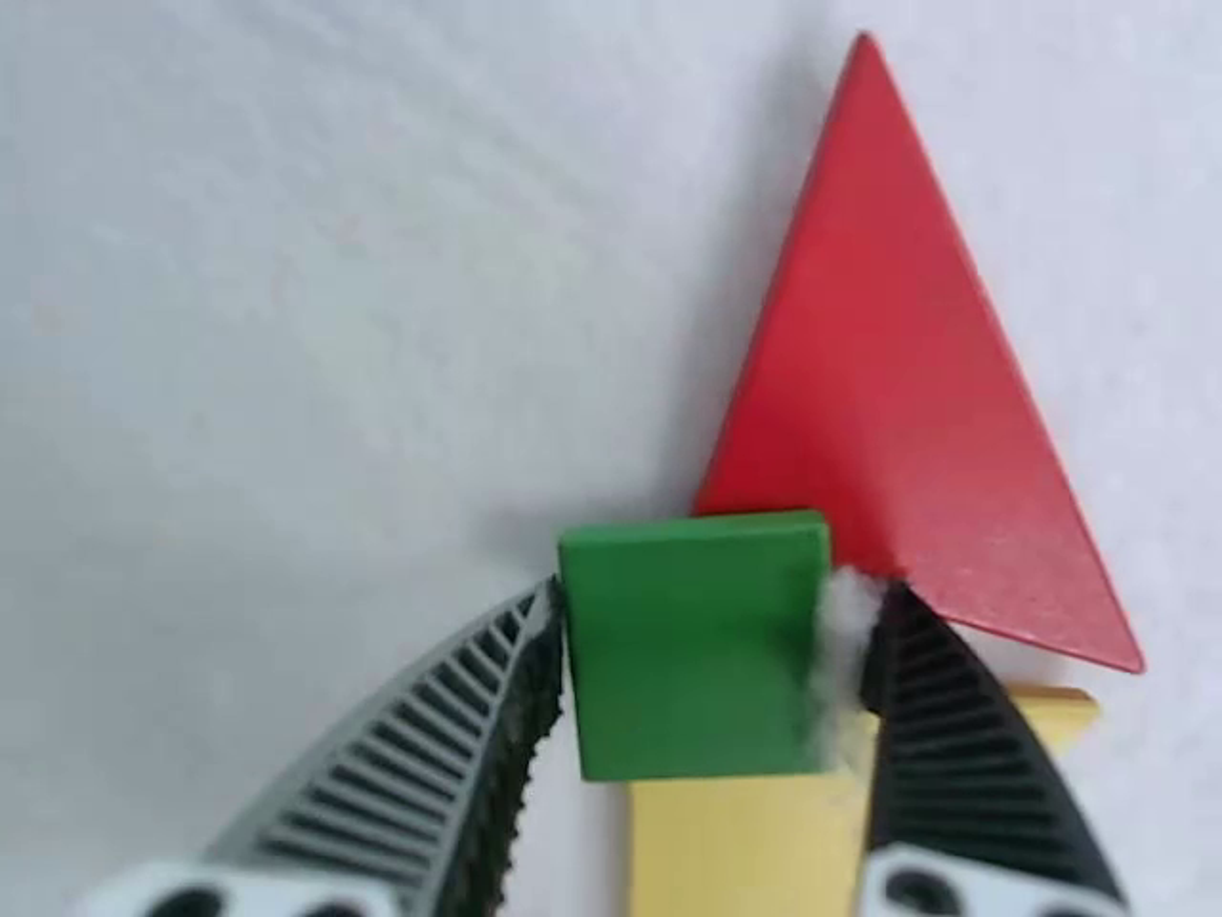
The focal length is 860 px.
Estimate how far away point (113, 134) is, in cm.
11.9
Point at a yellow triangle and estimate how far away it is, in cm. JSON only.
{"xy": [736, 853], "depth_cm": 14.3}
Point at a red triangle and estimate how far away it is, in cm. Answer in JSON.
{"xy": [898, 404], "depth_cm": 11.8}
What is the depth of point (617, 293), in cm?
12.0
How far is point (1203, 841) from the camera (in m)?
0.138
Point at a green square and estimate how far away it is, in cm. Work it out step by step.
Position in the image: (694, 646)
Opposite edges: (693, 519), (703, 777)
Size in pixels = sqrt((703 - 693)**2 + (777 - 519)**2) = 258 px
Physical size ~ 3.9 cm
Distance = focal length * physical size / size in pixels = 860 * 3.9 / 258 = 13.0 cm
